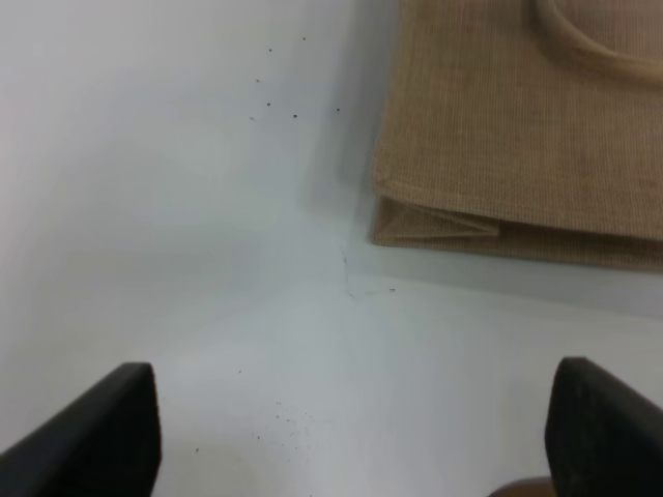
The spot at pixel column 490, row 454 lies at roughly 13.7 inches from the camera.
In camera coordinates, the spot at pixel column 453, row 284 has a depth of 15.8 inches.
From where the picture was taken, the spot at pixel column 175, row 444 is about 13.5 inches away.
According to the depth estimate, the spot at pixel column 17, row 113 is 17.9 inches from the camera.
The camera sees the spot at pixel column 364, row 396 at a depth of 14.2 inches.
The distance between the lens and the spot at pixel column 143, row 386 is 4.5 inches.
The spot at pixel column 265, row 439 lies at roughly 13.6 inches from the camera.
